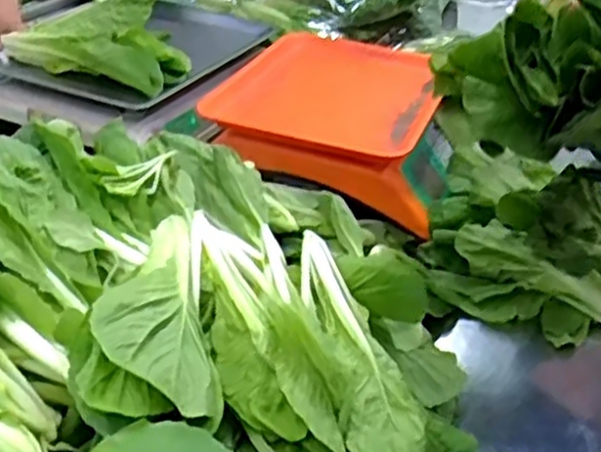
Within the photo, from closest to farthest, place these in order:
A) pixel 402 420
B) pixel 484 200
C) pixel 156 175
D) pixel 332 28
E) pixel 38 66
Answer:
pixel 402 420
pixel 156 175
pixel 484 200
pixel 38 66
pixel 332 28

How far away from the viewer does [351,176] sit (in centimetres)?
78.1

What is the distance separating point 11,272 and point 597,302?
51.1 cm

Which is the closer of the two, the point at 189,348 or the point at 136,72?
the point at 189,348

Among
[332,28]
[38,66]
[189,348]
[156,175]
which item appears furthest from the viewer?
[332,28]

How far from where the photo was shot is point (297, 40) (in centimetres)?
93.8

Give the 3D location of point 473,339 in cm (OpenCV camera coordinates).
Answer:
(15.7, 10.2, 67.5)

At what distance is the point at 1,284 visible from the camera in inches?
16.37

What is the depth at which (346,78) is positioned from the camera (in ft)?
2.994

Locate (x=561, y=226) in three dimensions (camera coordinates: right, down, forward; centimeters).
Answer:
(23.7, 0.0, 67.7)

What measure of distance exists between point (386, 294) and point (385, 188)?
9.11 inches

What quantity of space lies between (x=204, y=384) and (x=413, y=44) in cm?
79.4

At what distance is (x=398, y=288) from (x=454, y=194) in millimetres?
273

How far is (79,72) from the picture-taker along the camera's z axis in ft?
2.793

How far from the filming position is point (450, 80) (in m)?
0.653

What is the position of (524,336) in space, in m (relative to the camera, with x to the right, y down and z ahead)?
(0.207, 0.102, 0.691)

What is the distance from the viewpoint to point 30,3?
1.339m

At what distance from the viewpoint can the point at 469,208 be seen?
77.1cm

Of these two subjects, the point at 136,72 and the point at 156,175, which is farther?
the point at 136,72

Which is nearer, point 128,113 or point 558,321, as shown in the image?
point 558,321

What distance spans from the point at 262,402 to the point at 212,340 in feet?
0.174

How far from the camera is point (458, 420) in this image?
0.589m

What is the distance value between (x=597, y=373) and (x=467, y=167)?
0.856ft
